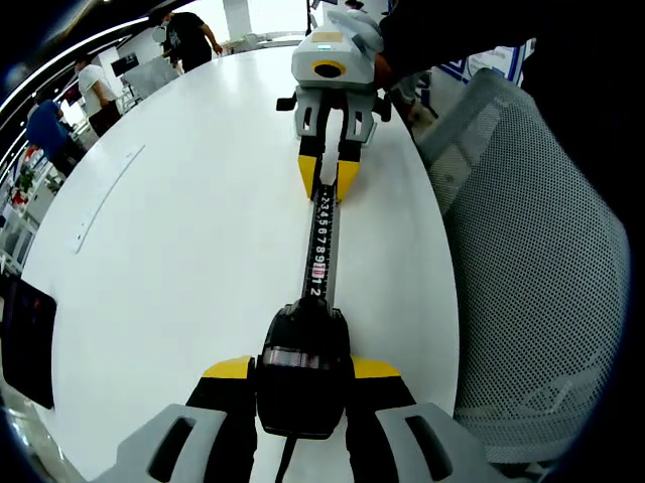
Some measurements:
Distance from the surface at 380,318 to the case seen at 303,367? I need it in mm. Roughly is fine. Answer in JSON. Answer: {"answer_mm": 115}
If you measured straight from the surface at 252,329 to the blade seen at 319,243 with a ruler, what would you get? I need it in mm. Roughly is fine. Answer in JSON. Answer: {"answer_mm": 102}
Is the case seen at 303,367 more distant from the camera than 200 mm? Answer in JSON. Answer: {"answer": false}
Please report the distance between the lens and the blade seen at 319,243. I need it in mm. Roughly is fine. Answer in JSON. Answer: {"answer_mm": 206}
camera to the surface at 225,202 distance pls
I need it in mm. Roughly is fine. Answer in JSON. Answer: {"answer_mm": 241}
Has the surface at 252,329 got more than 280 mm of space between it and the camera? Answer in JSON. Answer: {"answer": false}
